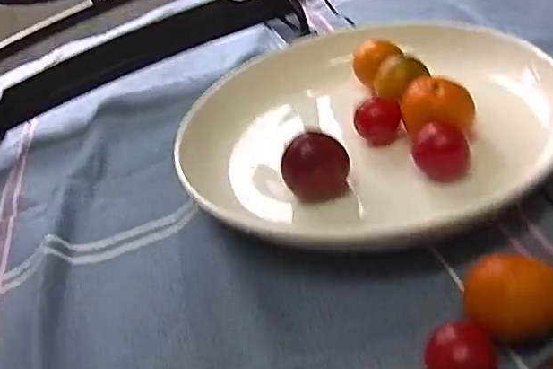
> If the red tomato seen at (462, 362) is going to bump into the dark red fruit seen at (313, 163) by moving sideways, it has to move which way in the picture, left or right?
left
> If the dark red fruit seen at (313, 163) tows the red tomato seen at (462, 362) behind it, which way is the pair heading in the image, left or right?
left
